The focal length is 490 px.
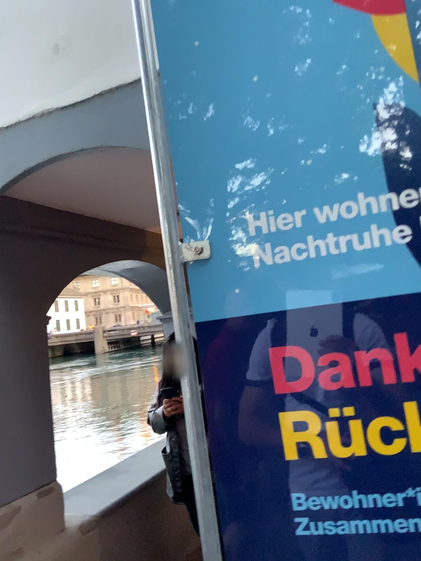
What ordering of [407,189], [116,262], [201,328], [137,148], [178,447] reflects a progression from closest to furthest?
[407,189]
[201,328]
[137,148]
[178,447]
[116,262]

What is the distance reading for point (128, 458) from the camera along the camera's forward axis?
3.01 meters

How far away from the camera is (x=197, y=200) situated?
785mm

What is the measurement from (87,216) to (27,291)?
1.90 feet

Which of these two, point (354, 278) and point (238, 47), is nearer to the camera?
point (354, 278)

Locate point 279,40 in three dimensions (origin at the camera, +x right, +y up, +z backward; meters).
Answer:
(0.11, 0.38, -0.76)

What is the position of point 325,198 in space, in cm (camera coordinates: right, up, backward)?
(17, 12, -73)

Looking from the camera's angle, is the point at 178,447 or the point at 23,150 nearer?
the point at 23,150

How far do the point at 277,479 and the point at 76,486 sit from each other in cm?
222

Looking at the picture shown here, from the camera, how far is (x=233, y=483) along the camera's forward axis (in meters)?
0.75

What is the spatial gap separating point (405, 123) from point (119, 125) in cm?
115

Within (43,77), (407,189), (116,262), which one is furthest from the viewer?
(116,262)

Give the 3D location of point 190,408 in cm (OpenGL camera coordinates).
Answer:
(-3, -20, -78)

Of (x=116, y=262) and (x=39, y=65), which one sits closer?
(x=39, y=65)

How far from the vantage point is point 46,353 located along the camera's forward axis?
226 centimetres

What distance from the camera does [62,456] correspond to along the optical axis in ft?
10.0

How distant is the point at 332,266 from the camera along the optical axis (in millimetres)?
728

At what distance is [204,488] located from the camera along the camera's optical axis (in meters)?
0.77

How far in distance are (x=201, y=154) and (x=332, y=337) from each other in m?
0.35

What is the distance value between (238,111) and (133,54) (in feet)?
3.31

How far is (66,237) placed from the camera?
248cm

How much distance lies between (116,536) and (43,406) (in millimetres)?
785

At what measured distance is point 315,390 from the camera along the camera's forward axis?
73cm
